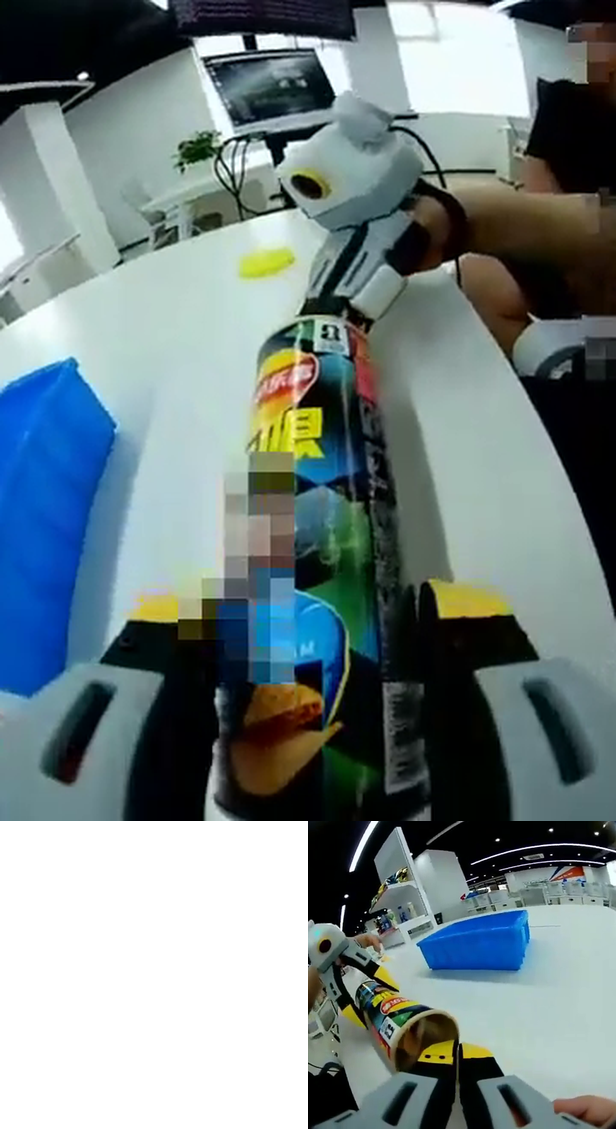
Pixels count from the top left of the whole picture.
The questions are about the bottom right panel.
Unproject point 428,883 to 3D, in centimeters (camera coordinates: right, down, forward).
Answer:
(-74.7, -208.8, 253.8)

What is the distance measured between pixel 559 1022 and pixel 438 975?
0.248 metres

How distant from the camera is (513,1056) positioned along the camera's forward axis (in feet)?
0.331

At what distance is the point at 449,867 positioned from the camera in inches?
103.99

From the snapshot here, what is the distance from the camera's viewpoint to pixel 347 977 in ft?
2.833

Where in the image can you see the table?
(580, 1001)

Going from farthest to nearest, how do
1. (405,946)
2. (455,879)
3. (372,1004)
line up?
(455,879) → (405,946) → (372,1004)

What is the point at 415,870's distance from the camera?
39.25 inches

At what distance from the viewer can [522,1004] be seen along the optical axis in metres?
0.151

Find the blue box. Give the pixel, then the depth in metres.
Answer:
(479, 942), 0.219 metres

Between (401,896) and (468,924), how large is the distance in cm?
121.7

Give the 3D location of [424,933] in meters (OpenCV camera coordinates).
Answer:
(-0.331, -0.376, 1.163)

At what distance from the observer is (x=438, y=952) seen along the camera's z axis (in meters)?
0.284

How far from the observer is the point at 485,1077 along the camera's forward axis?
0.058 m

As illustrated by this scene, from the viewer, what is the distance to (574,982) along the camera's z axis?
0.142 metres

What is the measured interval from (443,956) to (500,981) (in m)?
0.136

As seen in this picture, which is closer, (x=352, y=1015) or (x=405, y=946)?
(x=352, y=1015)

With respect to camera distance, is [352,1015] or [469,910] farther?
[469,910]

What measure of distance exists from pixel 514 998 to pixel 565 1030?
0.262 ft
